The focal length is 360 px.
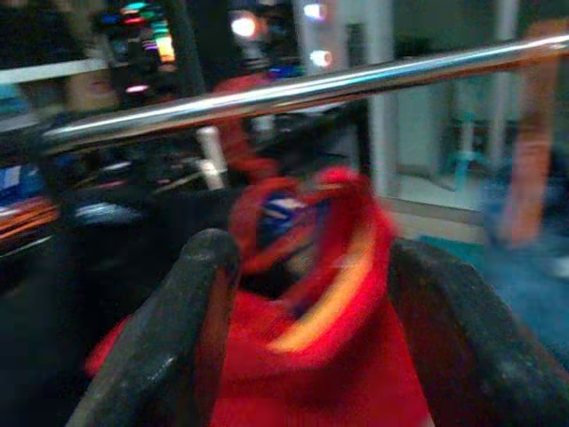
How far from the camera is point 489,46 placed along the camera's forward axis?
0.836 feet

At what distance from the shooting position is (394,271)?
99 millimetres

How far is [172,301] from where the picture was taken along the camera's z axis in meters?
0.07

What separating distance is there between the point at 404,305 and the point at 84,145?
0.875 ft

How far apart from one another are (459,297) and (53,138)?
29.3 cm

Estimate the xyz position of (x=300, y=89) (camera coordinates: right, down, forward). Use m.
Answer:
(0.010, -0.086, 0.252)

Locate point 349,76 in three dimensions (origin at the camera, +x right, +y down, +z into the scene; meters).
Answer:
(0.044, -0.096, 0.253)

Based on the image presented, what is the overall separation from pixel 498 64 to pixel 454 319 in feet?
0.84

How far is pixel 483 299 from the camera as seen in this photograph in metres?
0.07

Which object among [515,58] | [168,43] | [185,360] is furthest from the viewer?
[168,43]

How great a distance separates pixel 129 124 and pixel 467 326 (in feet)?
0.87

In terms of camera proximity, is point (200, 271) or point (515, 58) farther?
point (515, 58)

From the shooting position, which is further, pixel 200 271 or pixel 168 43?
pixel 168 43

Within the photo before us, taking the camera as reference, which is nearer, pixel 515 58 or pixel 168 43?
pixel 515 58

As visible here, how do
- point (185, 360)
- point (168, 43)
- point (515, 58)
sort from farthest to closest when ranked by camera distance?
point (168, 43)
point (515, 58)
point (185, 360)

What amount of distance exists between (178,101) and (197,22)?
70.5cm

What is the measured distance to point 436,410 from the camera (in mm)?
74

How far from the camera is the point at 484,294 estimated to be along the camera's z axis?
67 millimetres

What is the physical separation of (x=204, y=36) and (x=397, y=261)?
3.007ft

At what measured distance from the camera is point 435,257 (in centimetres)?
8.1

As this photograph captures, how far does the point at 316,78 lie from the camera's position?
254 mm

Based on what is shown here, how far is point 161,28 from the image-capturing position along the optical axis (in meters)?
0.92

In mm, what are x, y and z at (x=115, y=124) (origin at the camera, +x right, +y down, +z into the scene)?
(-126, -65, 266)
